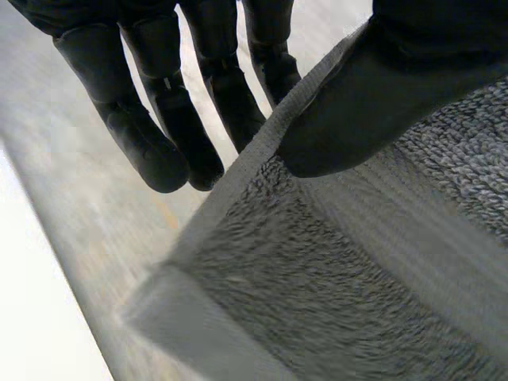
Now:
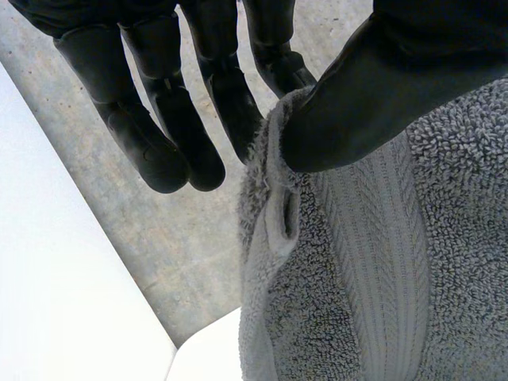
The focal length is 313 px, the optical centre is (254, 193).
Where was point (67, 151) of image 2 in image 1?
[118, 355]
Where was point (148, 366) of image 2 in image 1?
out of view
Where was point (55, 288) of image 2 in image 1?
out of view
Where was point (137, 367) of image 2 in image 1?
out of view
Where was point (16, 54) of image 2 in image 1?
[75, 249]
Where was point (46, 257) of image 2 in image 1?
out of view
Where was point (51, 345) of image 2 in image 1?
out of view
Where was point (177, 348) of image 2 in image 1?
out of view
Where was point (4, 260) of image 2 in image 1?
out of view
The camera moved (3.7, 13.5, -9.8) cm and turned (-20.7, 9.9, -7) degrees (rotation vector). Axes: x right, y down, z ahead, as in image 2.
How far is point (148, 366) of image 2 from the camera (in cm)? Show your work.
In image 1: out of view, so can't triangulate
Depth by eye ≈ 52.7 cm
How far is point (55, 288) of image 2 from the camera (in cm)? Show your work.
In image 1: out of view, so can't triangulate
Depth by eye ≈ 43.8 cm
